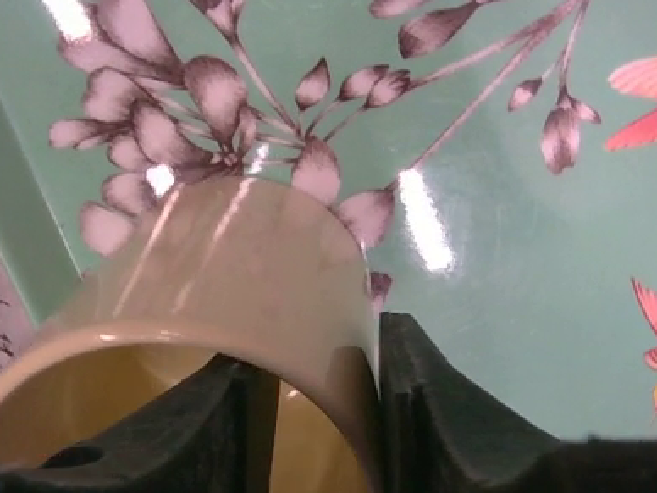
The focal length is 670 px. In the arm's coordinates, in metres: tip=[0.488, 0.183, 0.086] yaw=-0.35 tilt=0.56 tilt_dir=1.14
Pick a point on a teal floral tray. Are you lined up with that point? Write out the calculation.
Teal floral tray: at (573, 68)
Where the gripper would land: (330, 322)
Offset right in the picture ~ 0.072 m
Offset up in the picture ~ 0.051 m
Picture right, in the arm's axes = (cos(yaw), sin(yaw)) = (cos(-0.35), sin(-0.35)) = (0.939, -0.343)
Picture up, in the arm's axes = (-sin(yaw), cos(yaw)) = (0.343, 0.939)
Move = offset right * picture right + offset up * picture up = 0.072 * (0.939, -0.343) + 0.051 * (0.343, 0.939) = (0.085, 0.023) m
Goal = tip + move = (0.488, 0.183) + (0.085, 0.023) = (0.573, 0.206) m
Length of the move = sqrt(0.085**2 + 0.023**2) = 0.088 m
Lined up (within 0.02 m)? 0.088 >= 0.02, so no
